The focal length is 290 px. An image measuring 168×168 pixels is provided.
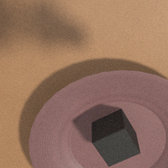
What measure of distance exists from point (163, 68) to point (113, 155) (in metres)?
0.074

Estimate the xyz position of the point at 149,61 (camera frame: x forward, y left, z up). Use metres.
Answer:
(0.211, -0.048, 0.016)

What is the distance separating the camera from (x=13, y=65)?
0.708 feet

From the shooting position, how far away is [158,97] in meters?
0.212

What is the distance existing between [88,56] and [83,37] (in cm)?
1.5

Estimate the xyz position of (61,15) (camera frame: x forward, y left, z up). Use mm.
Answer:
(198, 15, 45)

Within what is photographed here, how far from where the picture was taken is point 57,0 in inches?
7.63

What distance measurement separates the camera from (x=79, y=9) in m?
0.196

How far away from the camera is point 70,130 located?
235 mm

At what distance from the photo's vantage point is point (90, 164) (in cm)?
25.1

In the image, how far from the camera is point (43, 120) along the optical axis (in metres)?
0.220

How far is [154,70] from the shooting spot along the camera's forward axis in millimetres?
215

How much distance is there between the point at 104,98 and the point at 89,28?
0.052m
